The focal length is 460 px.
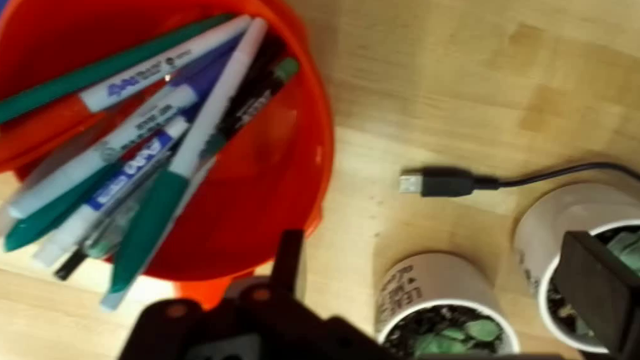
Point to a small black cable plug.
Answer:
[446,182]

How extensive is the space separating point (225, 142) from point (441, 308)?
148 mm

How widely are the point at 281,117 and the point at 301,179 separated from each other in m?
0.048

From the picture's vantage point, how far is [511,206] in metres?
0.273

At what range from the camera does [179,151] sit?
204 millimetres

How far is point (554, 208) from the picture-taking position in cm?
25.1

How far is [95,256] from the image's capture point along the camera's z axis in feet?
0.653

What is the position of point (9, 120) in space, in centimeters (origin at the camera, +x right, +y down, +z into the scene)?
(-12.4, -2.4, 19.6)

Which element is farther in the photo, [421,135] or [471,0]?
[421,135]

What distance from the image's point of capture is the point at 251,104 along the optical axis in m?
0.226

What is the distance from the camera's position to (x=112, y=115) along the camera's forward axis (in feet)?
0.708

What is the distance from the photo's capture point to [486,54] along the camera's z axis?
0.244 m

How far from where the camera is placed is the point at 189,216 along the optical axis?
25.2cm

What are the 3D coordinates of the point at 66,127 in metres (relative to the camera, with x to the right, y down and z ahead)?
(-0.104, -0.022, 0.200)

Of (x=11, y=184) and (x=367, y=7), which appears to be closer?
(x=367, y=7)

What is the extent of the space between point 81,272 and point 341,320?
27.7 centimetres

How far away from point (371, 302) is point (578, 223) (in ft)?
0.454
